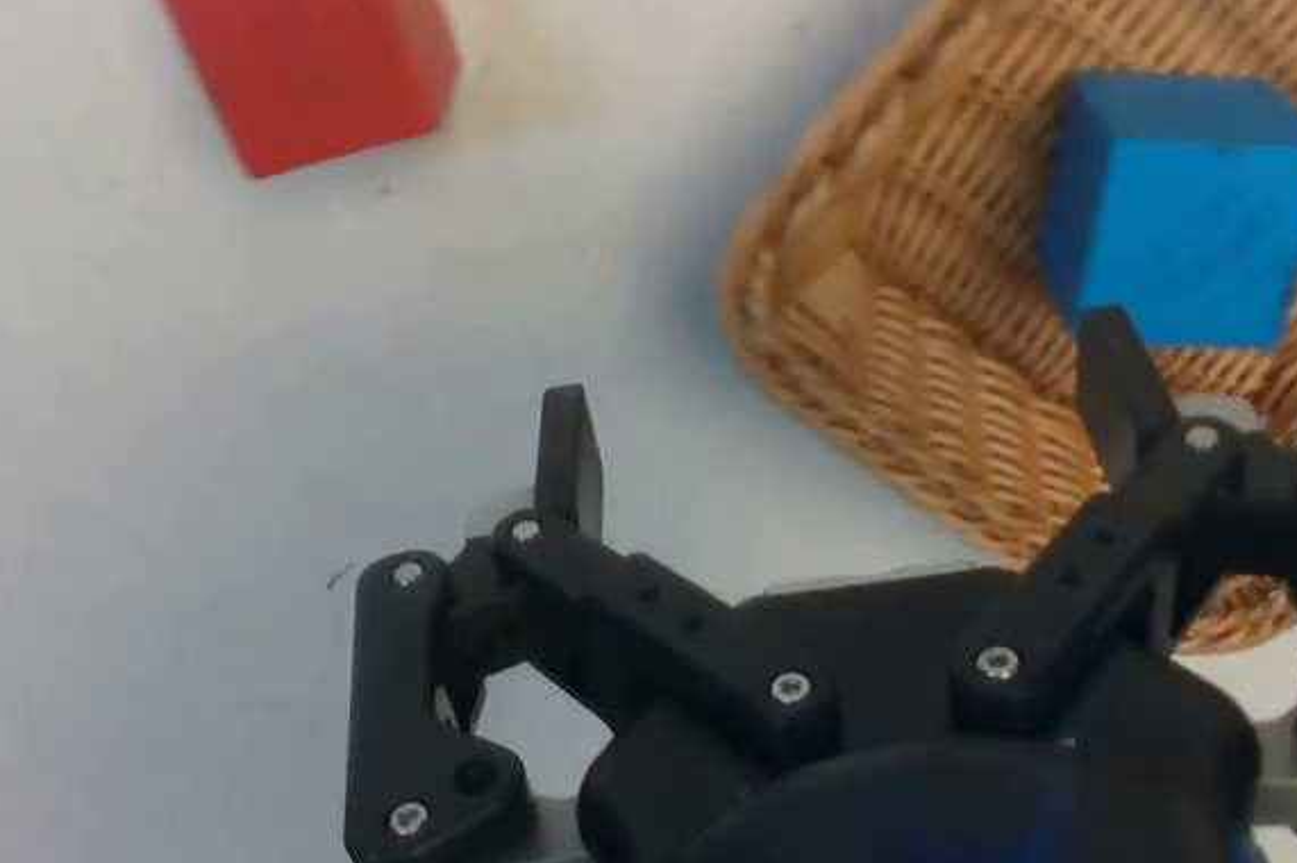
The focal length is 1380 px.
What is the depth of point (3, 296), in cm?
40.1
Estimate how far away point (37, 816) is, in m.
0.53
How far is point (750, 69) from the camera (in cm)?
35.9
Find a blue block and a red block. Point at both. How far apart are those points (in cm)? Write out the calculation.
Blue block: at (1182, 203), depth ≈ 30.9 cm
Red block: at (319, 73), depth ≈ 31.2 cm
Difference in the image plane ≈ 19.4 cm
Depth difference = 31.2 - 30.9 = 0.3 cm
Distance = sqrt(difference in the image plane^2 + depth difference^2) = sqrt(19.4^2 + 0.3^2) = 19.4 cm
